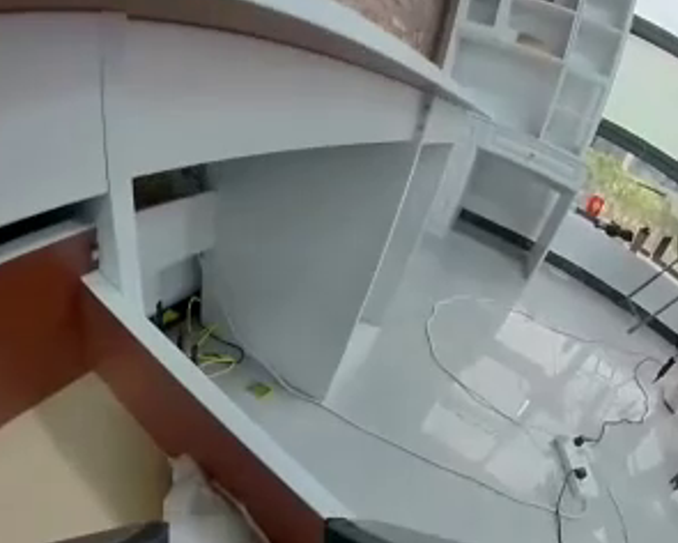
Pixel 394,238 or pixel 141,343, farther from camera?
pixel 394,238
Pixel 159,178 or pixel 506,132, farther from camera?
pixel 506,132
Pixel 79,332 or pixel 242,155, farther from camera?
pixel 242,155
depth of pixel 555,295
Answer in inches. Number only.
86.1
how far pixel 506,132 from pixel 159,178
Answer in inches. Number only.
75.1
